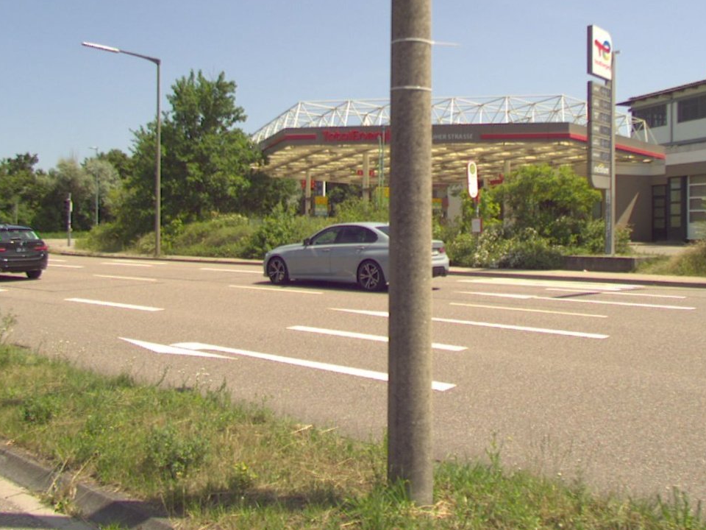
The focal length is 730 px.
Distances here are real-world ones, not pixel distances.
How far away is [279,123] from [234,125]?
341 centimetres

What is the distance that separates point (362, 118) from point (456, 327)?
32.3m

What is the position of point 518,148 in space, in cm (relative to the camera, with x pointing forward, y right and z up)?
(3384, 768, 529)

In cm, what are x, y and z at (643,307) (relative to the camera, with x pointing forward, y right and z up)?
(1236, 485, -68)

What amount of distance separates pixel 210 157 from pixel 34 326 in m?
26.9

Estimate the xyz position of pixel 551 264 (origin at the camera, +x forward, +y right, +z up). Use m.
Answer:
(21.78, 5.86, 0.03)

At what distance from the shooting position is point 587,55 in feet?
68.6

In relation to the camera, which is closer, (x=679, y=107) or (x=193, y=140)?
(x=193, y=140)

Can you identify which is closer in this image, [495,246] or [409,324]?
[409,324]

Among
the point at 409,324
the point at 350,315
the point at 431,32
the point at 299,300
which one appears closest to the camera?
the point at 431,32

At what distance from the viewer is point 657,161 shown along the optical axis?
40611 mm

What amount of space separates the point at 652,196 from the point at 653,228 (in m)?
1.77

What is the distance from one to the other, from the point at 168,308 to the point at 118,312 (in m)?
0.90

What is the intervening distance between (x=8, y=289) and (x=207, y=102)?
2240 cm

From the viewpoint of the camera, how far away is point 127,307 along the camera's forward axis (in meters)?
13.1

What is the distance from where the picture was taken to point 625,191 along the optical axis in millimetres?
40640

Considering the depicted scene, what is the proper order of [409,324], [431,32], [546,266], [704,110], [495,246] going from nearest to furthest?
1. [431,32]
2. [409,324]
3. [546,266]
4. [495,246]
5. [704,110]

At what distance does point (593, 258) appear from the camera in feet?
69.3

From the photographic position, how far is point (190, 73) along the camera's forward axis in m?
40.5

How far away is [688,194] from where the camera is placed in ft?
112

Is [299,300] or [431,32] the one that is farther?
[299,300]

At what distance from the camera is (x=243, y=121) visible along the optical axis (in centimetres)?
3972

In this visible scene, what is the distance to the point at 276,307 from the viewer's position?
1294 centimetres
